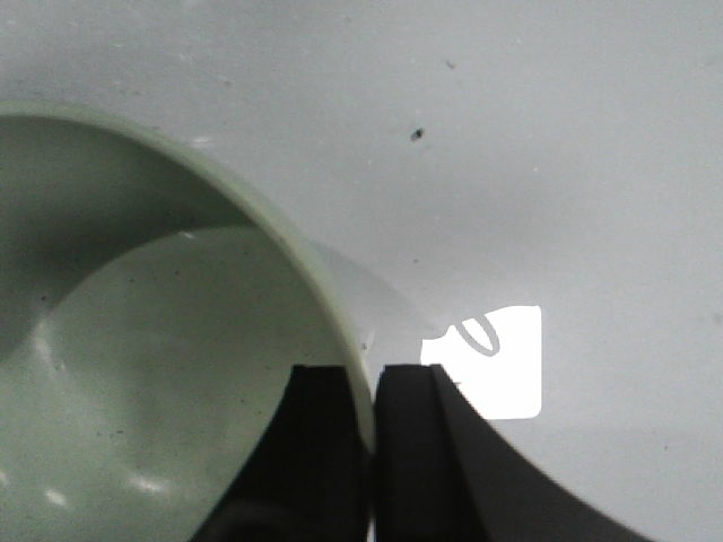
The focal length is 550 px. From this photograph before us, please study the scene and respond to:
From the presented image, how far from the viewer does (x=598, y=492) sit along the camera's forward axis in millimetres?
196

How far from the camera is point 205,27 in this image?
0.571ft

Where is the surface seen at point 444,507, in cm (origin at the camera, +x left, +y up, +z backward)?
(-1.2, -3.4, -7.6)

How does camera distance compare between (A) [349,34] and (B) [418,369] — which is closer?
(B) [418,369]

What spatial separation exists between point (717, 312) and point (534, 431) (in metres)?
0.07

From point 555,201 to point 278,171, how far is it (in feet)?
0.30

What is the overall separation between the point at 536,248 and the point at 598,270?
0.02 m

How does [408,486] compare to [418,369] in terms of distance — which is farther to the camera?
[418,369]

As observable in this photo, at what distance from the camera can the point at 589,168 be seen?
0.18 m

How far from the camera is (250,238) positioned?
0.16m

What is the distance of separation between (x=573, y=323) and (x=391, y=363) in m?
0.06

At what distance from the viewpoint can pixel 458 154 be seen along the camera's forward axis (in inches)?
7.05

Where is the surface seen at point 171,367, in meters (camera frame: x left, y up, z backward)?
(0.053, -0.031, -0.159)

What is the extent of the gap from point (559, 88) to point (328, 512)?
15.0cm

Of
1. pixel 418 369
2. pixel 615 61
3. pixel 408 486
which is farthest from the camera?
pixel 615 61

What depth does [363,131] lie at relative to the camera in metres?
0.18

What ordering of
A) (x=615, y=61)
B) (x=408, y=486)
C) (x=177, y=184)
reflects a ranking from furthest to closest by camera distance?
(x=615, y=61), (x=177, y=184), (x=408, y=486)

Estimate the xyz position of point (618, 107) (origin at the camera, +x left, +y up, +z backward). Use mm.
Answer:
(-82, 47, -176)

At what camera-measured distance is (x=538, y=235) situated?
18.2cm

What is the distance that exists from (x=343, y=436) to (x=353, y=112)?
11.7cm

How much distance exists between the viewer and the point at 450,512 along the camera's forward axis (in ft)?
0.25

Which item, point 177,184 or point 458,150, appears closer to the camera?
point 177,184

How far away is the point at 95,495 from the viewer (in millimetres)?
150
